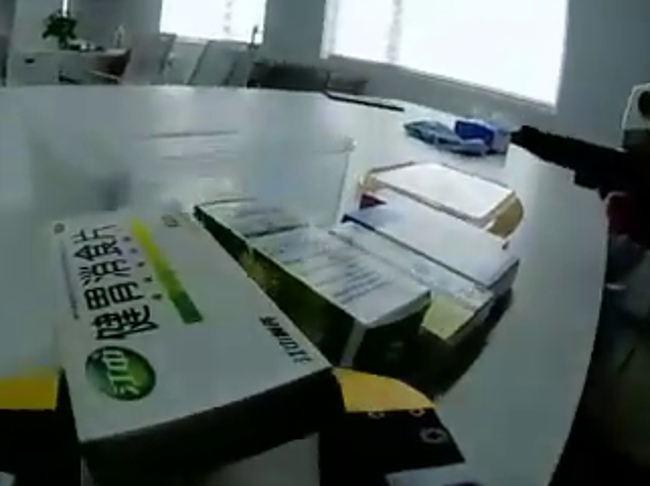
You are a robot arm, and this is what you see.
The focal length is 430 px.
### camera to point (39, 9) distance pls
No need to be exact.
Estimated at 4200 mm.

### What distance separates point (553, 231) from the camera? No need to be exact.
Maybe 508 mm.

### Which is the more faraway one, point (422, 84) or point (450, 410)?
point (422, 84)

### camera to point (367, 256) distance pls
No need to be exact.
I'd estimate 218 mm.

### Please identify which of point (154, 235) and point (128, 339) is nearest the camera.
Should be point (128, 339).

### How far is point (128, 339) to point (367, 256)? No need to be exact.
Somewhere around 137 mm.

